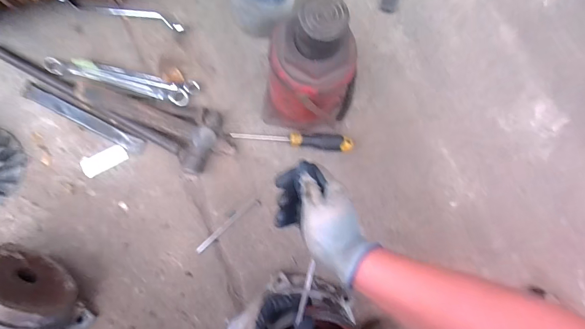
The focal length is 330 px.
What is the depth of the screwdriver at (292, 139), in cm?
61.5
